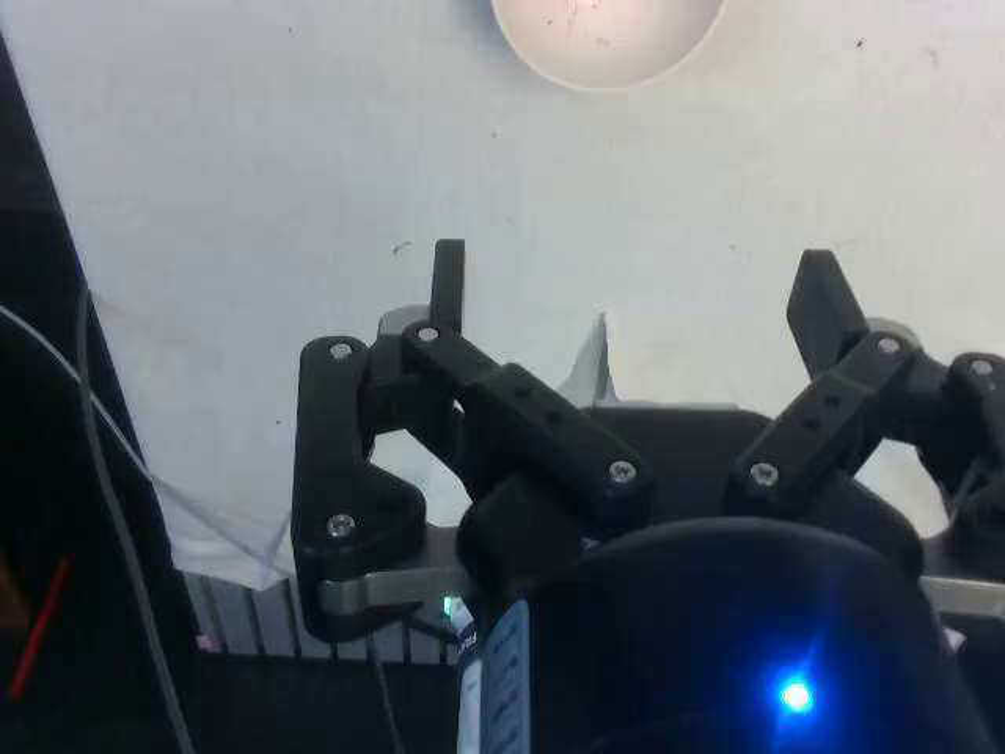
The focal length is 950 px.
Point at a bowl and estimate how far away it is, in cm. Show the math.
Position in the image: (591, 46)
Edges: (511, 45), (699, 45)
Size in the image = 699 - 511 = 188 px
Actual size ≈ 9.7 cm
Distance from the camera = focal length × actual size / size in the image = 950 × 9.7 / 188 = 49.0 cm
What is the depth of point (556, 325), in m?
0.704
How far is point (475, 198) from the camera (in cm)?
62.9
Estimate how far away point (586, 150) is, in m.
0.600
